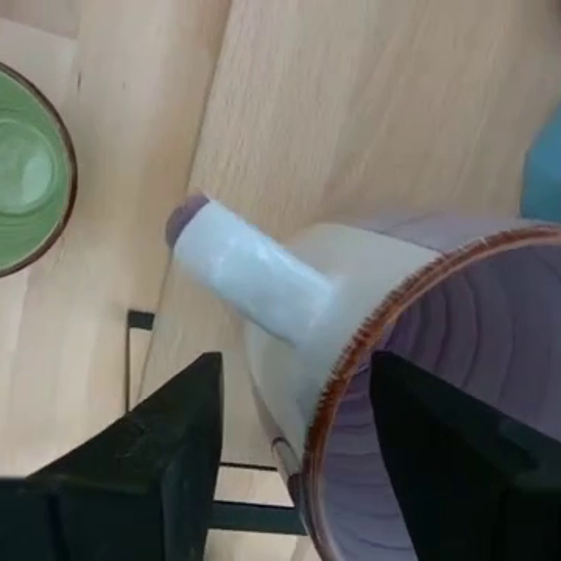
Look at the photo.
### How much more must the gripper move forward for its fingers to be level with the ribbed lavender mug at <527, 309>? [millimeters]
The ribbed lavender mug at <527, 309>: 18 millimeters.

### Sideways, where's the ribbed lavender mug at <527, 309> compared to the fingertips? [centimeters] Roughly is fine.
Maybe 6 centimeters right.

